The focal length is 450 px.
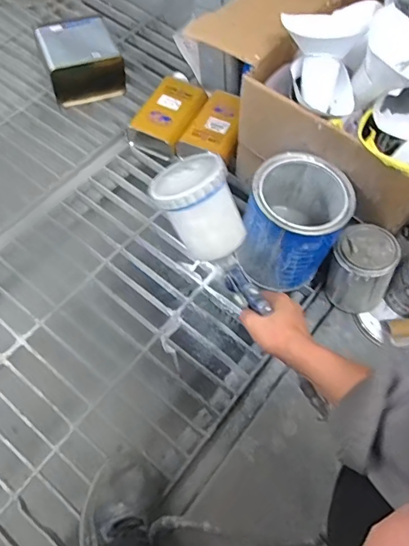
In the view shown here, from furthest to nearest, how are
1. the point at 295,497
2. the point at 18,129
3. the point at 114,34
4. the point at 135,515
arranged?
1. the point at 114,34
2. the point at 18,129
3. the point at 295,497
4. the point at 135,515

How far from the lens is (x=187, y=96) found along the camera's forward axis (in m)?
1.019

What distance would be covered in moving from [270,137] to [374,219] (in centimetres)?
23.7

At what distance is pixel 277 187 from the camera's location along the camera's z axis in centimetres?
85.5

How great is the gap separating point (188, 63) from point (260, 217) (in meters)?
0.662

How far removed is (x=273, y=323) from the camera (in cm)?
58.3

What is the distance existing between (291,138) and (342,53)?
5.94 inches

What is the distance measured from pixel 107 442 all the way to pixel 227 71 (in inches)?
32.37

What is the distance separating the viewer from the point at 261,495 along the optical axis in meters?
0.712

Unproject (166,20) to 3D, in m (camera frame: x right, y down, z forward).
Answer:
(-0.108, -0.723, 1.275)

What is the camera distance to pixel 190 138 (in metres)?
0.976

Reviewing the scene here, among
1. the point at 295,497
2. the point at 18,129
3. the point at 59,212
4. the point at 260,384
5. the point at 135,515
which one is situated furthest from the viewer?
the point at 18,129

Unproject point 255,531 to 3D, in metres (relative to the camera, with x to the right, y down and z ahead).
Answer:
(0.078, 0.395, 0.685)

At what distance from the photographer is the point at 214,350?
0.809m

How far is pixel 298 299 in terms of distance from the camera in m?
0.904

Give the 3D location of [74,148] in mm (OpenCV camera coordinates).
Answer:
(-295, -282, 1010)

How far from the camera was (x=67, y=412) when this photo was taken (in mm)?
741

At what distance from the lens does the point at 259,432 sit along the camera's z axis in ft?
2.478

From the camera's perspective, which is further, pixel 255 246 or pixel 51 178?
pixel 51 178

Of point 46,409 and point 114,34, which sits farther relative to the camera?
point 114,34

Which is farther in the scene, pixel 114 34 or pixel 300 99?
pixel 114 34

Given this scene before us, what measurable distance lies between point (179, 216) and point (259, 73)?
1.119 feet

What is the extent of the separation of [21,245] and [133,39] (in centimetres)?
70.0
